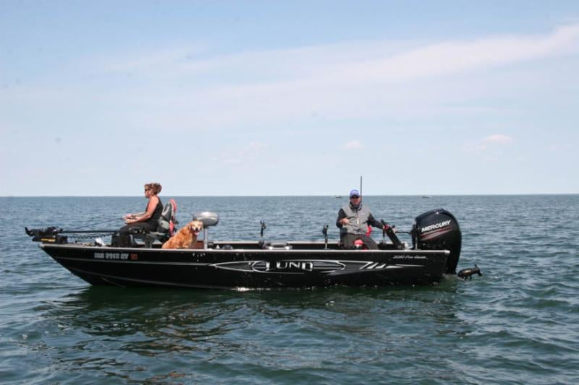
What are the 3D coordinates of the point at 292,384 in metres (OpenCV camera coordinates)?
(0.03, 2.33, 6.75)

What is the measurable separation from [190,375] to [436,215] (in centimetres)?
682

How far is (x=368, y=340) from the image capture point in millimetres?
8391

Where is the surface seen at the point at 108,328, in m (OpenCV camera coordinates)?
(-3.00, 2.25, 9.23)

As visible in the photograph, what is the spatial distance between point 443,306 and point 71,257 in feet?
24.9

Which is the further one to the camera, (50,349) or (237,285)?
(237,285)

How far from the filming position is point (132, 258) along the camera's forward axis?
37.7 feet

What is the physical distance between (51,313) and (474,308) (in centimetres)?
784

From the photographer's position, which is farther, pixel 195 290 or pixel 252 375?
pixel 195 290

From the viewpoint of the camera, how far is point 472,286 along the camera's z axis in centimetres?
1244

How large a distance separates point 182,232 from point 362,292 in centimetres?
392

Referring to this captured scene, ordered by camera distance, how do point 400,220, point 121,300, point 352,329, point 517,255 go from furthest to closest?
1. point 400,220
2. point 517,255
3. point 121,300
4. point 352,329

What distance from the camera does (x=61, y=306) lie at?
1086cm

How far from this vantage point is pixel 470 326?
30.0 ft

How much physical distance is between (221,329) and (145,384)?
2.37 meters

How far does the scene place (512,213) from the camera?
180ft

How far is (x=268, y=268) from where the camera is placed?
1150cm

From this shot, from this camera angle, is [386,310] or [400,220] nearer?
[386,310]

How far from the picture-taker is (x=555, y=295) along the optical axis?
11305 mm

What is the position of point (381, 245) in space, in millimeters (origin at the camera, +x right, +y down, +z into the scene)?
(2140, 1235, 13055)

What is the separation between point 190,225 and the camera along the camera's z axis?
11539 mm

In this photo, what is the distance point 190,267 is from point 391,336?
4.69 meters

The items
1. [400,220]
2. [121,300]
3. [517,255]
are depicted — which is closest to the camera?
[121,300]
